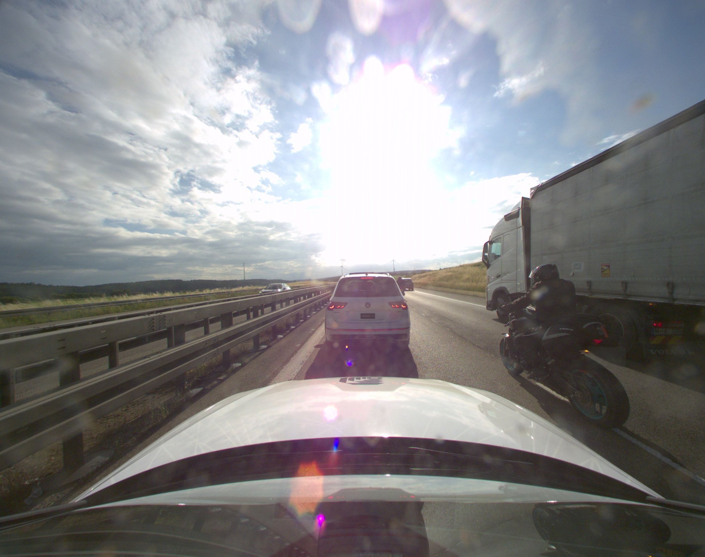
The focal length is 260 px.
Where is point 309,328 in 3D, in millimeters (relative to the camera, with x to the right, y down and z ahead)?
(-1429, 1545, 7943)

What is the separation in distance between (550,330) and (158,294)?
1052 inches

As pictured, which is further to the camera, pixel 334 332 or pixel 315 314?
pixel 315 314

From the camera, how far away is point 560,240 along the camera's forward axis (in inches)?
247

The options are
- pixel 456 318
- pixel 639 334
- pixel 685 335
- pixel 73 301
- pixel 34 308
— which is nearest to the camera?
pixel 639 334

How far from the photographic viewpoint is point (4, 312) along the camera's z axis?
1200 cm

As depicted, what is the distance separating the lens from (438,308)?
13258 mm

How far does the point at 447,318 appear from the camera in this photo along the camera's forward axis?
972cm

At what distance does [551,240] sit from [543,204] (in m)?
0.99

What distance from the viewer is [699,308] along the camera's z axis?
4401mm

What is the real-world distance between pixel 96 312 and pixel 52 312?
6.68 ft

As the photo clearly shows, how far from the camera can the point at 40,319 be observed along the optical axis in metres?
13.1

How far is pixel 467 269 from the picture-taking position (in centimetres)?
5982

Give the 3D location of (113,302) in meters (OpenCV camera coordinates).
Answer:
(-15.90, 1.64, 17.18)

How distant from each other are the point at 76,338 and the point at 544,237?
8637 mm

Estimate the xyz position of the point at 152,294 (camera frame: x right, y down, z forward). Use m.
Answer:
(-15.89, 1.36, 20.45)

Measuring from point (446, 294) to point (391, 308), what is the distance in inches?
863

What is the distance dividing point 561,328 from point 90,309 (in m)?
22.4

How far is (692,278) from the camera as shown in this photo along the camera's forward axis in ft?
12.4

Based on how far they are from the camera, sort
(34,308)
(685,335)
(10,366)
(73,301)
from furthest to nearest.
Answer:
(73,301) > (34,308) > (10,366) > (685,335)

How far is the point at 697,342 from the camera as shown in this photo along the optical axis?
417 cm

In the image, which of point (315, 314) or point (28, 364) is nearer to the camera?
point (28, 364)

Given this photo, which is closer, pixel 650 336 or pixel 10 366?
pixel 650 336
